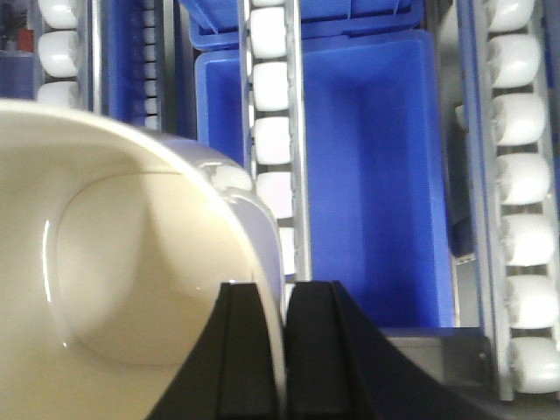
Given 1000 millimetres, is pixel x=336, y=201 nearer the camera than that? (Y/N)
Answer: Y.
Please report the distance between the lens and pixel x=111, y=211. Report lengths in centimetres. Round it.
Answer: It's about 17 centimetres away.
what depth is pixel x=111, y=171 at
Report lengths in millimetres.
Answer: Depth: 163 millimetres.
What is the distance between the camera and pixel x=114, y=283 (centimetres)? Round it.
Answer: It's 17 centimetres away.
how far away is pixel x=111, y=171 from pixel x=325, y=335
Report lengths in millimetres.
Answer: My estimate is 110 millimetres.
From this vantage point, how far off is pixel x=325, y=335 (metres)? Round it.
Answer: I'd estimate 0.09 metres.
